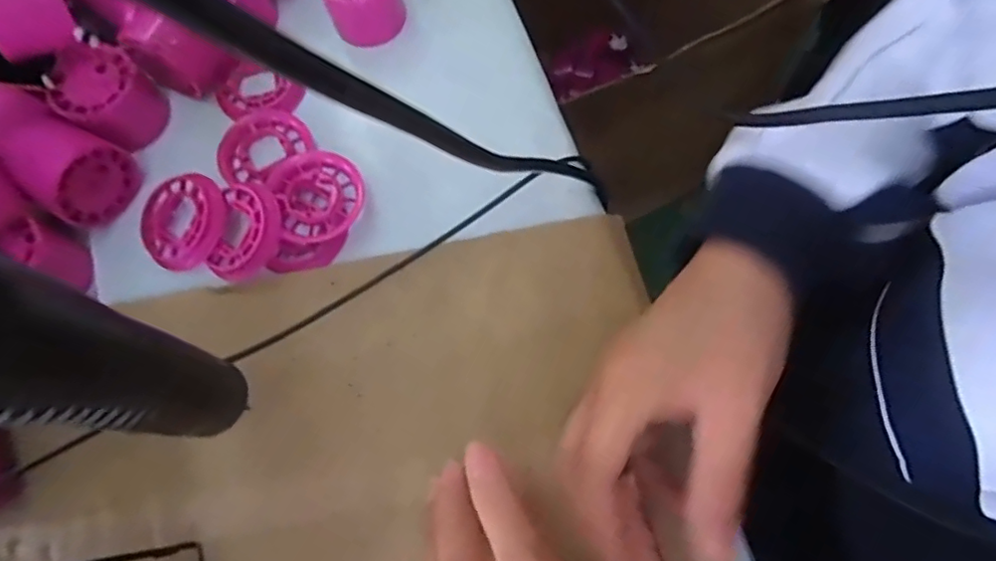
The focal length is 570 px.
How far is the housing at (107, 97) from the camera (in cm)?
33.1
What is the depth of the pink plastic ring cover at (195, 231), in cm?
32.1
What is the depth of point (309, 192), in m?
0.319
